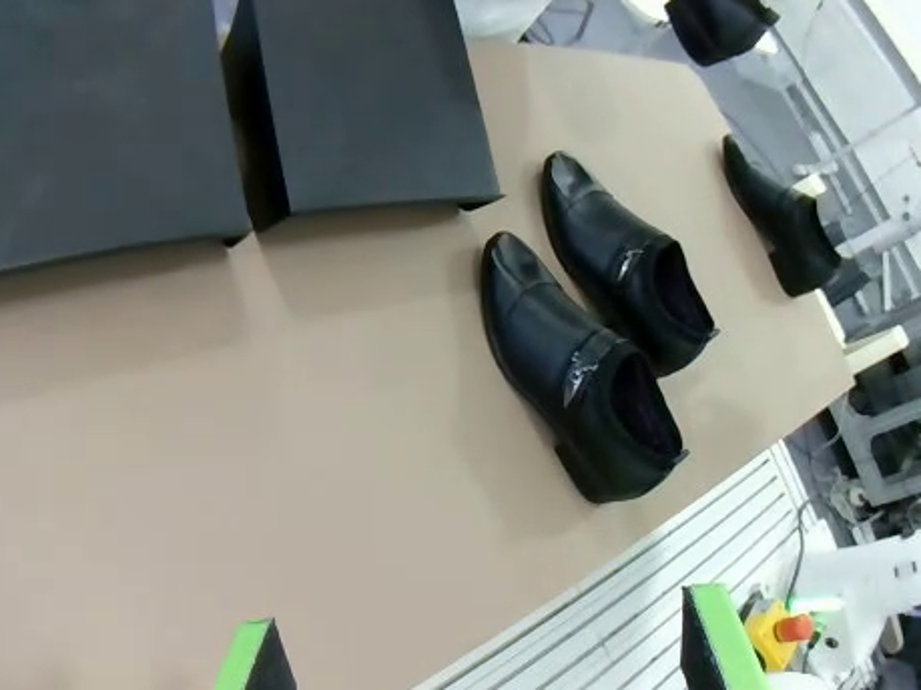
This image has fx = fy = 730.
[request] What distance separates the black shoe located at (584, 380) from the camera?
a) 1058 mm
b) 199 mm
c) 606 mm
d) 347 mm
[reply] c
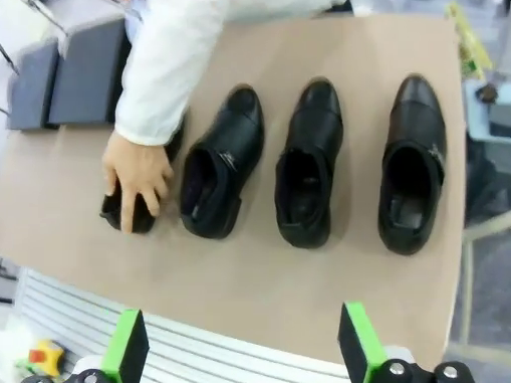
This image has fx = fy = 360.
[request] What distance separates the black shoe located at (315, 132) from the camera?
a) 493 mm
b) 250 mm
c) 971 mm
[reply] a
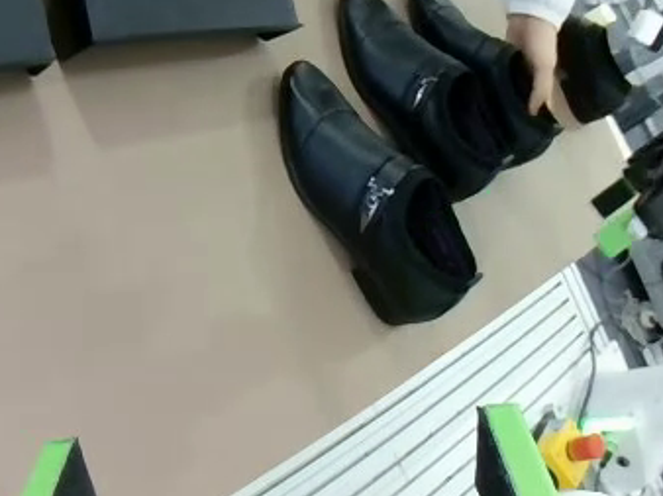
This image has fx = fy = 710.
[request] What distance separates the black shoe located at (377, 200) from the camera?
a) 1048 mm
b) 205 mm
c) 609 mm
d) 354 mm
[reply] c
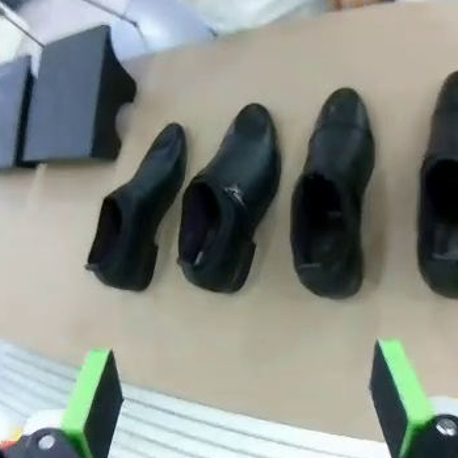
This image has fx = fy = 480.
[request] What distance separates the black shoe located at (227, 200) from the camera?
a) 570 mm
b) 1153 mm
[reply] a
